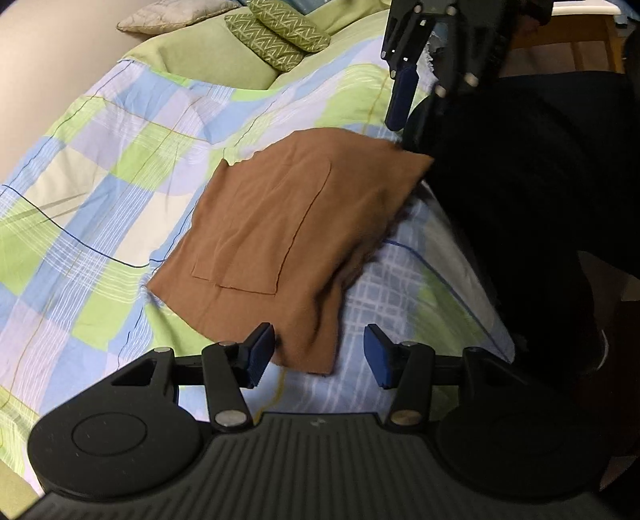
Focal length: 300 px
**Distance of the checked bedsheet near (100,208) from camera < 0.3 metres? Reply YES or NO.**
NO

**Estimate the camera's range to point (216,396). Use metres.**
Approximately 0.07 metres.

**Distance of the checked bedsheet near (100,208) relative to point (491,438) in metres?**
0.67 metres

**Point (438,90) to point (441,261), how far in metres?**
That's roughly 0.12 metres.

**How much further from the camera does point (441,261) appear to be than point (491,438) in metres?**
0.16 metres behind.

